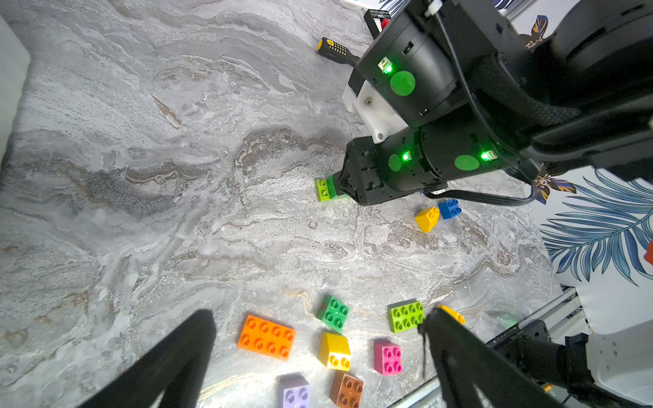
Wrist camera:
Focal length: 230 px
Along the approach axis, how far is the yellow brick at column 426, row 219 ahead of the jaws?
28.5 centimetres along the approach axis.

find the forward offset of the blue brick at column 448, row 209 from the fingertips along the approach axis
32.1 centimetres from the fingertips.

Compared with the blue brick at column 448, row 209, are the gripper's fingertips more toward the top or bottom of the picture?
The gripper's fingertips are nearer the bottom of the picture than the blue brick at column 448, row 209.

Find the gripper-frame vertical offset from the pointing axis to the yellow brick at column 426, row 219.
It's 13.8 centimetres down.

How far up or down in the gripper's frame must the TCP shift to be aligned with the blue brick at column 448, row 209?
Shift 13.9 centimetres down.

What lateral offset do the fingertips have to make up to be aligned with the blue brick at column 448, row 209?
It comes to 24.8 centimetres to the right.

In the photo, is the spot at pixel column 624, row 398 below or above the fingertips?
The spot at pixel column 624, row 398 appears below the fingertips in the photo.

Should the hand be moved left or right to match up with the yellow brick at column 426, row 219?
Should be right.

